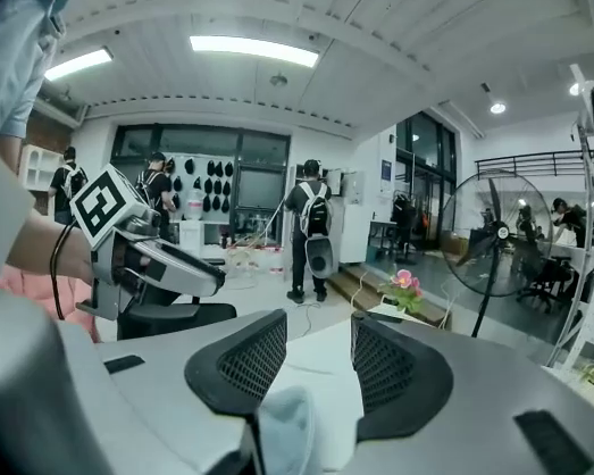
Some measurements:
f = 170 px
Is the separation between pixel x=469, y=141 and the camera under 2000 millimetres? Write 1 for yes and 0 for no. 0
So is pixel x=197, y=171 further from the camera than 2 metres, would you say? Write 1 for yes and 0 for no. 1
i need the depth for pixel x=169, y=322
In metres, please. The depth is 0.434 metres.
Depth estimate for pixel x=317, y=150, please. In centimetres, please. It's roughly 293.7 centimetres from the lens.
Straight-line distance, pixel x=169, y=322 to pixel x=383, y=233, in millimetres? About 3779 millimetres.
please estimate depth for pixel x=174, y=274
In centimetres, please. Roughly 16.5 centimetres.
